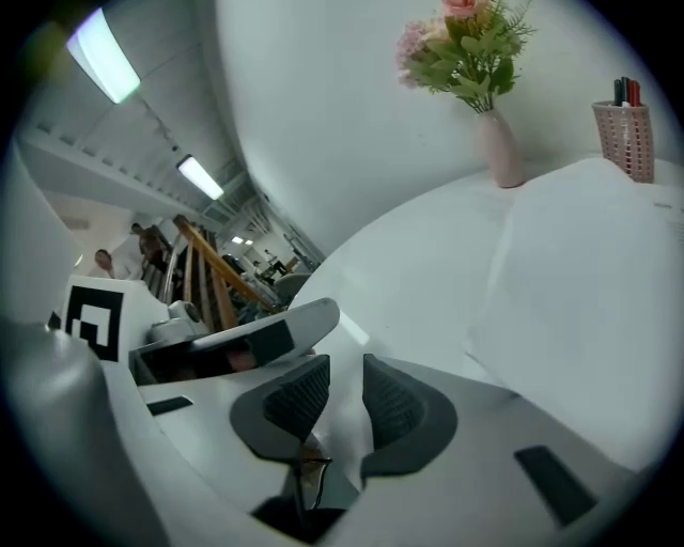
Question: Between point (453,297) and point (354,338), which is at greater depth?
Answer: Point (354,338)

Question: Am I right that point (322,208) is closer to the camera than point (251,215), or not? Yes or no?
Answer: Yes

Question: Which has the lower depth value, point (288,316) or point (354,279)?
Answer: Point (288,316)

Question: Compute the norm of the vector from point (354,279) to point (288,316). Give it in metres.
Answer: Around 0.240 m

